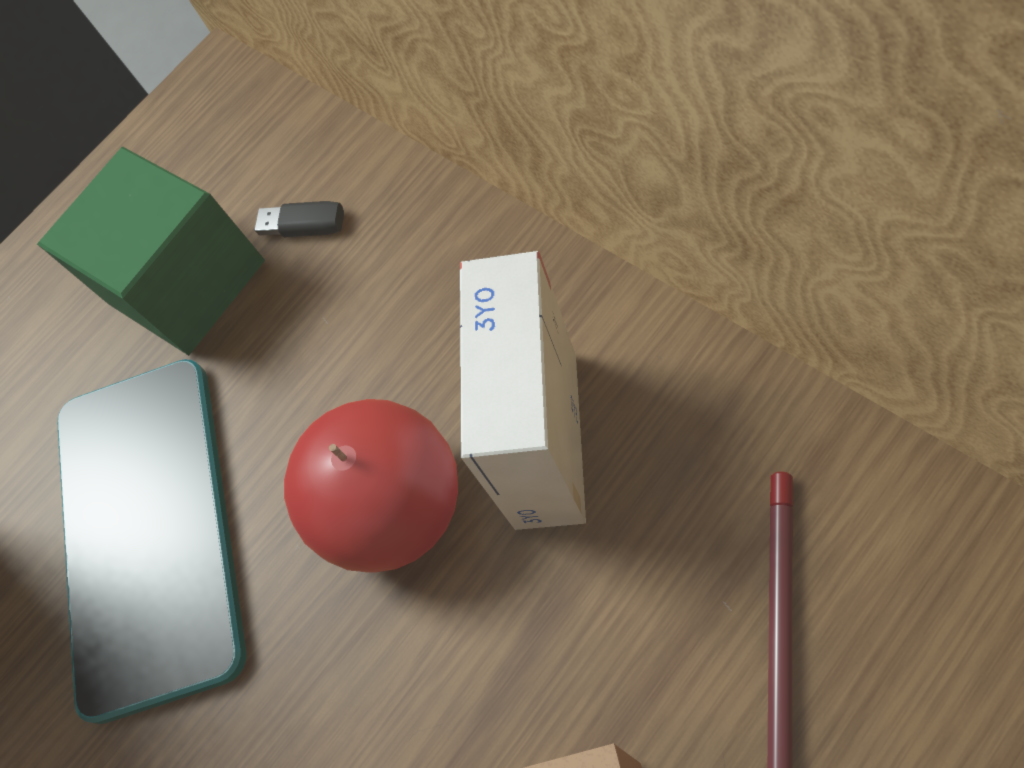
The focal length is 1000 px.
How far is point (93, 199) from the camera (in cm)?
41.6
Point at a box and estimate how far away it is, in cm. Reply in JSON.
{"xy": [520, 392], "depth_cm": 30.9}
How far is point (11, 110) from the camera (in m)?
0.79
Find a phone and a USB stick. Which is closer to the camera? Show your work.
Phone: pixel (147, 545), depth ~ 39.7 cm
USB stick: pixel (301, 219), depth ~ 44.7 cm
Compare the depths: 39.7 < 44.7
Closer: phone
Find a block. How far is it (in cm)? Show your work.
Pixel: (154, 249)
Edge pixels: (84, 189), (228, 304)
Span in the image = sqrt((228 - 84)**2 + (304 - 189)**2) = 184 px
Actual span ~ 7.5 cm
Depth = focal length * actual span / span in the image = 1000 * 7.5 / 184 = 40.8 cm
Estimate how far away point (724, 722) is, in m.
0.33
